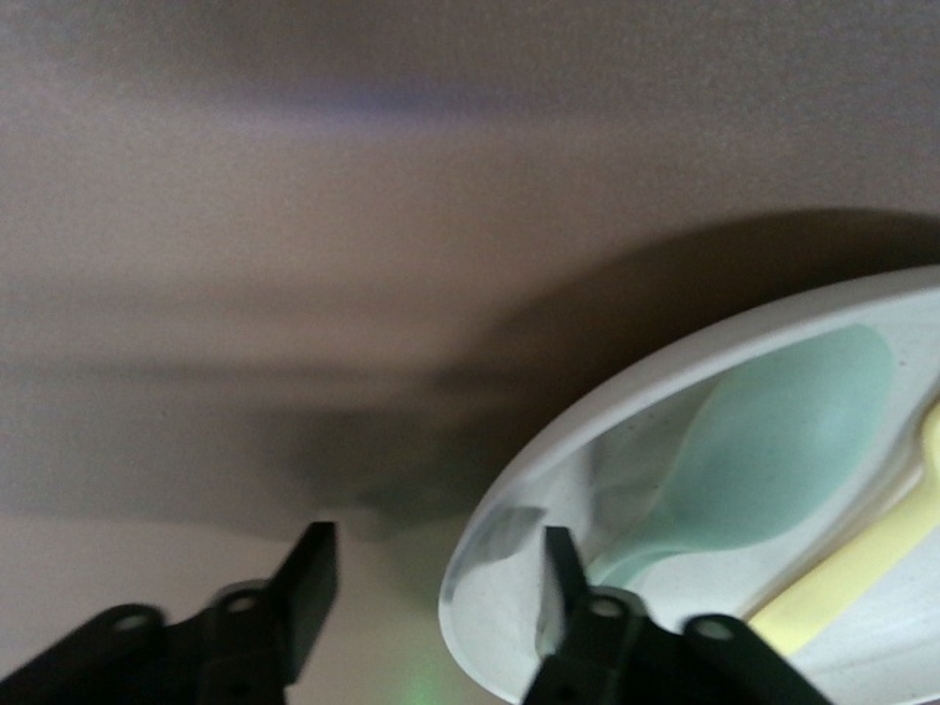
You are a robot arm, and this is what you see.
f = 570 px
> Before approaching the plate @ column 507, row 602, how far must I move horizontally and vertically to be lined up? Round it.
2 cm to the right, 1 cm down
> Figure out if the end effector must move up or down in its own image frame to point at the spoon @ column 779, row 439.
up
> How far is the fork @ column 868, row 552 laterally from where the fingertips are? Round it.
12 cm to the right
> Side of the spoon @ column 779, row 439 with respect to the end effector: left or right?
right
